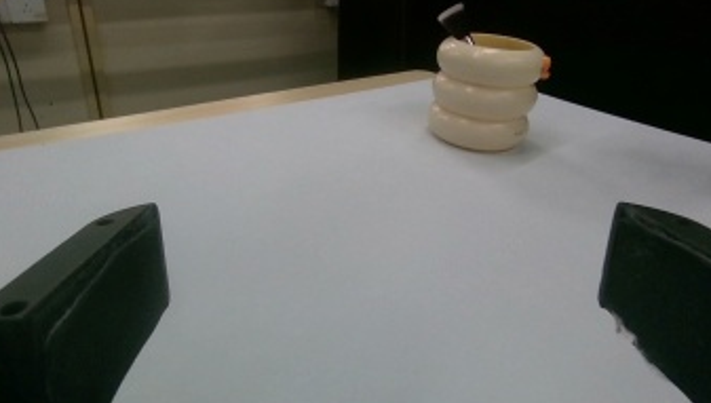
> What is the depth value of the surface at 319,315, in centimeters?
The surface at 319,315 sits about 24.6 centimeters away.
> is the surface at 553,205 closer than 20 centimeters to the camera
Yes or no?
No.
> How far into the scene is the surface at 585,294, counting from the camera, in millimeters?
Roughly 281 millimeters.
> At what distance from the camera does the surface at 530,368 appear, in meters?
Close to 0.229 meters.
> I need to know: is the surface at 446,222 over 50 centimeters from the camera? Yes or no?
No.
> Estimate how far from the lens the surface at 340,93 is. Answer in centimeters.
Estimated at 64.5 centimeters.
